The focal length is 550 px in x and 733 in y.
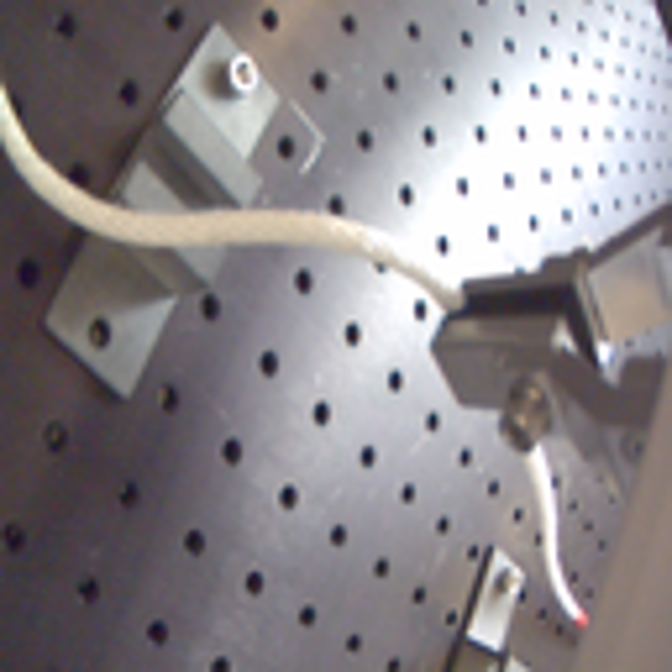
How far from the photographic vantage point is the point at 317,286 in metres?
0.185

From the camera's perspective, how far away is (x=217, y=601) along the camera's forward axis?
16.3 cm

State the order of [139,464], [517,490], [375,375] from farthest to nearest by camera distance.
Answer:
[517,490] → [375,375] → [139,464]

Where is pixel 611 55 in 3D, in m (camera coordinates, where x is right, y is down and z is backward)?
(0.181, -0.144, -0.322)

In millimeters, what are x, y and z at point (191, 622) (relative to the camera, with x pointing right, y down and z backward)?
(-46, 65, -158)

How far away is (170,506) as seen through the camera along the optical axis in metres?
0.154

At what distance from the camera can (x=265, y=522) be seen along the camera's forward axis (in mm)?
173

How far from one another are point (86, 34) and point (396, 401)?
0.467 ft

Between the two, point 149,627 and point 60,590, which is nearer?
point 60,590

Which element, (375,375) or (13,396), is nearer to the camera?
(13,396)

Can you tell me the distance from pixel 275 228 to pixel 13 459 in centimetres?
8.5

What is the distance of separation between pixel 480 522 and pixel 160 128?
0.595 feet

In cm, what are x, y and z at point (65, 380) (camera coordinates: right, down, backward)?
(-7.4, 0.8, -13.6)

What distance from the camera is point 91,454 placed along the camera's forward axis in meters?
0.141

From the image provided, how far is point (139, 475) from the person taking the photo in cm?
14.9

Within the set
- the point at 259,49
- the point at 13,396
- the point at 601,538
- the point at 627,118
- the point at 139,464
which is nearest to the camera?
the point at 13,396

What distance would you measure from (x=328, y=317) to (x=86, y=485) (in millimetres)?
89

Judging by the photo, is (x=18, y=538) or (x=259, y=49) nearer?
(x=18, y=538)

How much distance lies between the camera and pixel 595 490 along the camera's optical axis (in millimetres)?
302

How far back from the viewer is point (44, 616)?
131 mm

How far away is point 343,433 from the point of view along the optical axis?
19.2 centimetres

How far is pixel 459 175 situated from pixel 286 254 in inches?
3.51

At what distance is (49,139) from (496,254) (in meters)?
0.185
